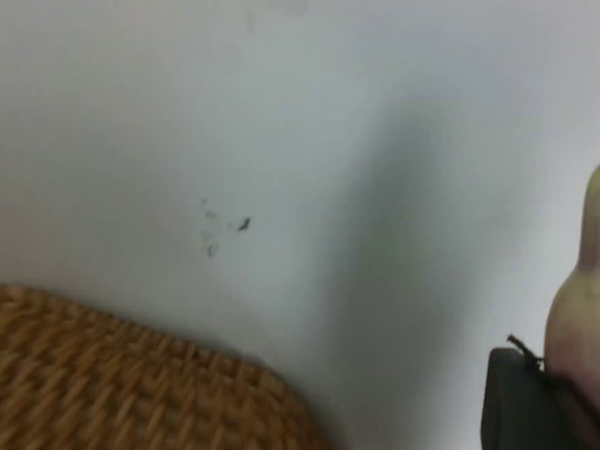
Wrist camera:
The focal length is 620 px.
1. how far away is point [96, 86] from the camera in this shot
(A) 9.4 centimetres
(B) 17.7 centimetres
(B)
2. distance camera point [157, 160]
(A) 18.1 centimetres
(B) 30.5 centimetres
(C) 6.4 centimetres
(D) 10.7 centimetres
(A)
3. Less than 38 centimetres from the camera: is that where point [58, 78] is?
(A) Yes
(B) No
(A)
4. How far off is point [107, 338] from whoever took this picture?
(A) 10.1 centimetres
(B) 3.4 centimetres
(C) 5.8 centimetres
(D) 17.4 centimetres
(D)
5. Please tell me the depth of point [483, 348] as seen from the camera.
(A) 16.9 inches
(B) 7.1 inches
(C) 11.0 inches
(B)
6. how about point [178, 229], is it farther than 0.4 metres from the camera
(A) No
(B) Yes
(A)
